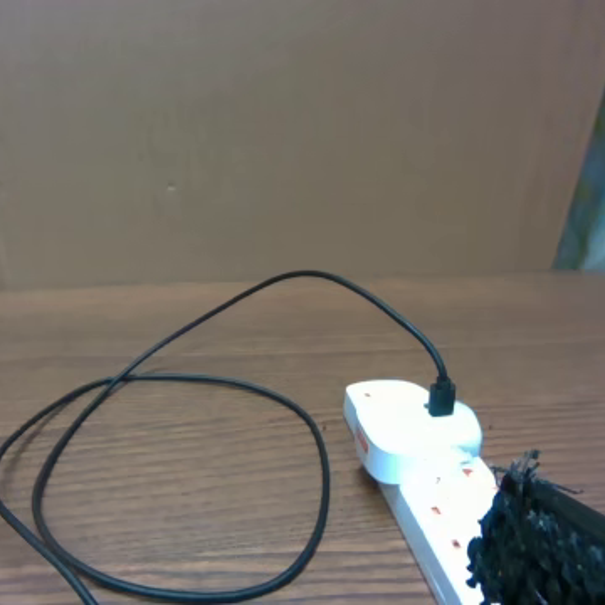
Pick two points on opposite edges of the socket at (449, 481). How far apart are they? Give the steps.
Actual size ≈ 6.3 cm
Edge pixels: (389, 503), (488, 468)
Apparent size = sqrt((488 - 389)^2 + (503 - 468)^2) = 105 px
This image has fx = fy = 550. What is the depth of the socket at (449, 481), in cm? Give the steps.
Depth = focal length * actual size / apparent size = 550 * 6.3 / 105 = 33.0 cm
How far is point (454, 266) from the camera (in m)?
0.666
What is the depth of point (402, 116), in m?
0.587
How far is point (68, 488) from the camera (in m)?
0.347
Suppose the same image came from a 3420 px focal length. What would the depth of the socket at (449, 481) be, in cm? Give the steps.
Depth = focal length * actual size / apparent size = 3420 * 6.3 / 105 = 205.2 cm
